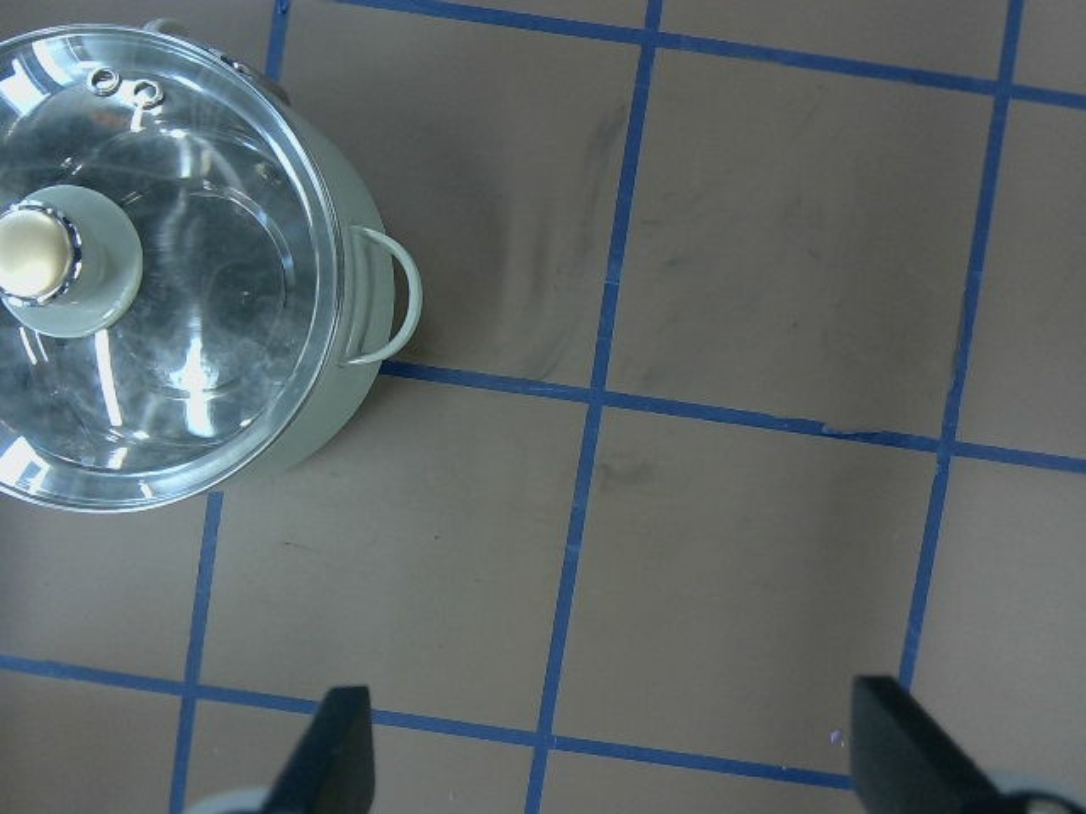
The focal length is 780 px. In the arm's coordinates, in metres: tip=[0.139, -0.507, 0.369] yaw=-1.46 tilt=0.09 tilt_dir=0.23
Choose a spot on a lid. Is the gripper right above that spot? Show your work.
Lid: at (172, 280)
Where the gripper would land: (573, 493)
Gap right in the picture ≈ -0.200 m
Gap up in the picture ≈ 0.124 m
Picture right, in the arm's axes = (cos(yaw), sin(yaw)) = (cos(-1.46), sin(-1.46)) = (0.111, -0.994)
Picture up, in the arm's axes = (-sin(yaw), cos(yaw)) = (0.994, 0.111)
Move = gap right * picture right + gap up * picture up = -0.200 * (0.111, -0.994) + 0.124 * (0.994, 0.111) = (0.101, 0.213) m
Target = tip + move = (0.139, -0.507) + (0.101, 0.213) = (0.240, -0.294) m
Length of the move = sqrt(0.101^2 + 0.213^2) = 0.236 m
Lined up (within 0.02 m)? 0.236 >= 0.02, so no
